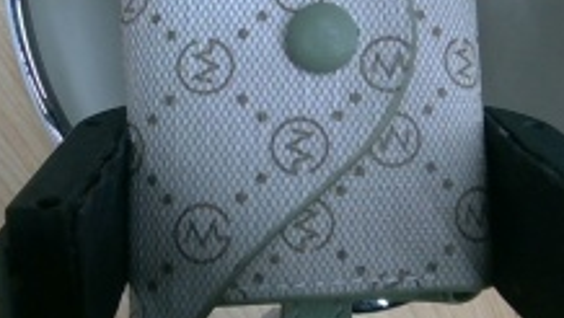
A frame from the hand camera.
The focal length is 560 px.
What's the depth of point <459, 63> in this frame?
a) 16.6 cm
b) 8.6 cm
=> b
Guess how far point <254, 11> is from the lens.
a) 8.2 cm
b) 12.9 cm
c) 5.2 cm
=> a
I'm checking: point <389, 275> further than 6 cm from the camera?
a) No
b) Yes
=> b
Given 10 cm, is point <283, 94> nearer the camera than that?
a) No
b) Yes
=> b
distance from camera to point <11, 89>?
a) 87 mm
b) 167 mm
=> b
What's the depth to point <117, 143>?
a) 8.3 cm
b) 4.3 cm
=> a
